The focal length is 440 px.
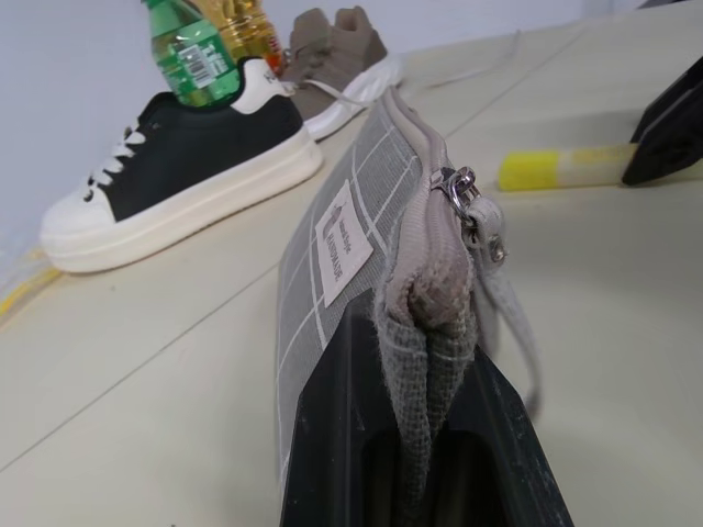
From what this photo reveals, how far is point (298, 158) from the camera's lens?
1.265ft

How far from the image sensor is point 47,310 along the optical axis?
35.1cm

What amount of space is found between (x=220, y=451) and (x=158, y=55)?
1.048 ft

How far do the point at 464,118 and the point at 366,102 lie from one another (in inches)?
6.08

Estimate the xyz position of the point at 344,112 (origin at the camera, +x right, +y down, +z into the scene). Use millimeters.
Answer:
(-6, -175, 493)

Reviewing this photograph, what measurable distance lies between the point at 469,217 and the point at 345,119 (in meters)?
0.437

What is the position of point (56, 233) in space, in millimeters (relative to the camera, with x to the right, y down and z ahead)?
(-252, -28, 370)

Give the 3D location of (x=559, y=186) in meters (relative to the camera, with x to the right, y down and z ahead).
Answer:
(0.122, -0.047, 0.251)

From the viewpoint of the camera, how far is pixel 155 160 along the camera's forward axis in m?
0.354

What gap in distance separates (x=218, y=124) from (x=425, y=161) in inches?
11.29

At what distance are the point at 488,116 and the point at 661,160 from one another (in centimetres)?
19.0

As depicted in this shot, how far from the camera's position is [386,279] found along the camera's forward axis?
64 millimetres

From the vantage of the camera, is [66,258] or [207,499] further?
[66,258]

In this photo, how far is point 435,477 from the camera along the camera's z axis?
6.2 centimetres

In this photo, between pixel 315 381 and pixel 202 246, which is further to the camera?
pixel 202 246

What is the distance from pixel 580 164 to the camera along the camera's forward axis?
0.246 m

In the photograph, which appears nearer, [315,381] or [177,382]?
[315,381]

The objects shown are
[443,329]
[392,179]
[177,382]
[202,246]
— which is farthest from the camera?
[202,246]

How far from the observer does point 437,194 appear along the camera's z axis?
9.0 centimetres

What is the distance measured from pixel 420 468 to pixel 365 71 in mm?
531

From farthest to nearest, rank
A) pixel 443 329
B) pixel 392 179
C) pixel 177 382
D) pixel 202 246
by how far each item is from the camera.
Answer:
pixel 202 246 > pixel 177 382 > pixel 392 179 > pixel 443 329

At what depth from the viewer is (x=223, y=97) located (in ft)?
1.176

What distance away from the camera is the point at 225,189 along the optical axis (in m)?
0.370
